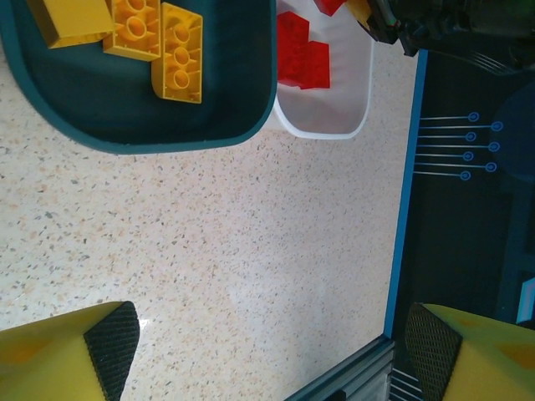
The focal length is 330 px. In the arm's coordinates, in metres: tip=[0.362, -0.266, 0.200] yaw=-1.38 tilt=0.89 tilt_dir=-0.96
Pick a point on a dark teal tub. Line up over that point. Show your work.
Dark teal tub: at (126, 113)
Going straight down, the gripper lands at: (65, 223)
Gap right in the image ≈ 0.043 m
Gap up in the image ≈ 0.075 m
Image right, in the arm's axes = (cos(yaw), sin(yaw)) = (cos(-1.38), sin(-1.38)) = (0.190, -0.982)
Image up, in the arm's axes = (-sin(yaw), cos(yaw)) = (0.982, 0.190)
Move = gap right × image right + gap up × image up = 0.043 × (0.190, -0.982) + 0.075 × (0.982, 0.190) = (0.082, -0.028) m
New position = tip + move = (0.362, -0.266) + (0.082, -0.028) = (0.444, -0.294) m
Distance to move = √(0.082² + (-0.028)²) = 0.087 m
Lined up to begin with (within 0.02 m)? 0.087 ≥ 0.02, so no
